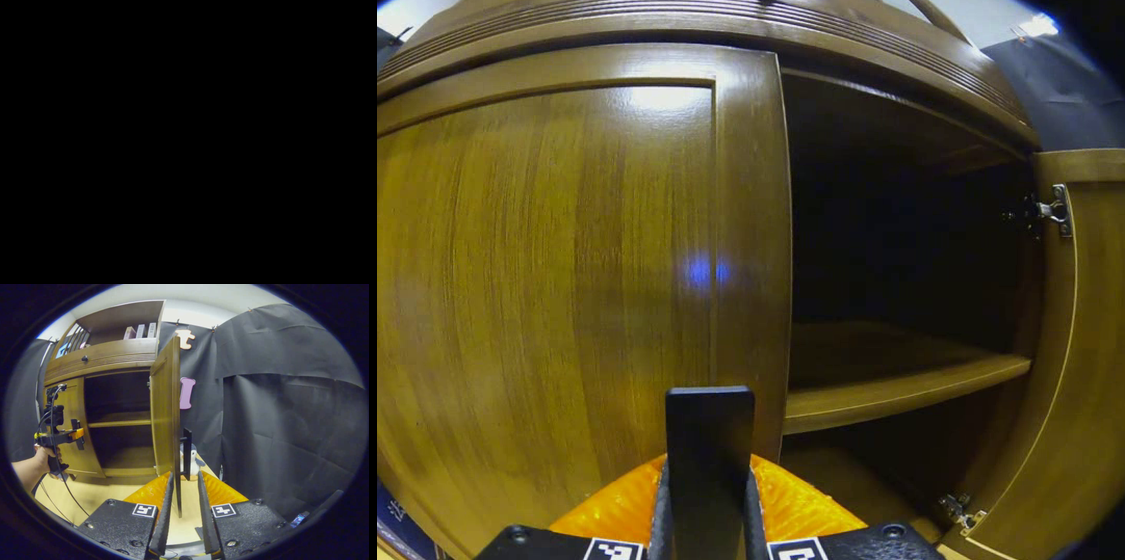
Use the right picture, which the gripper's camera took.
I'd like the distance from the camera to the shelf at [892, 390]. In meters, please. approximately 0.179 meters
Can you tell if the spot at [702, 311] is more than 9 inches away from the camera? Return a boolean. false
